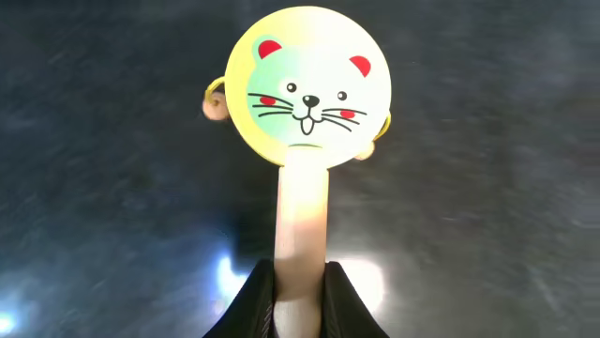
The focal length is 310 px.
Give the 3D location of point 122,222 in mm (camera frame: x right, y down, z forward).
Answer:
(-110, 32, 192)

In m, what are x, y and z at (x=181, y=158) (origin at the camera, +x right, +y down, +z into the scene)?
(-0.075, -0.009, 0.198)

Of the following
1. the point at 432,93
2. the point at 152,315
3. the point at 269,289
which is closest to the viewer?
the point at 269,289

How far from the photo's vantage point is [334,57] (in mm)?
88

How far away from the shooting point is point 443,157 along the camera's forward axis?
214mm

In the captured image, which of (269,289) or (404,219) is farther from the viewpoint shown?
(404,219)

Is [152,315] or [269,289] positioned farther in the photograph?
[152,315]

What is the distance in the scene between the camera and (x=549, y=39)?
0.229 m

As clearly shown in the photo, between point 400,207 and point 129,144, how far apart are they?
0.599 ft

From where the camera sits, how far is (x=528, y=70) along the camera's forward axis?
226 mm

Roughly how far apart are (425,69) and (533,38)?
0.298 feet

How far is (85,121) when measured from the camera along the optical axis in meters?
0.194

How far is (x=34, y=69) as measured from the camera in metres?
0.193

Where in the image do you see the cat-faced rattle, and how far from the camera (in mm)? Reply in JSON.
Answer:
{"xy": [309, 89], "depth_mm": 86}

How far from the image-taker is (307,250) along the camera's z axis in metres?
0.086

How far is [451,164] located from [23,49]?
0.291m

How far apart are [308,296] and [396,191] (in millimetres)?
142

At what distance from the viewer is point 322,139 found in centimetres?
8.8
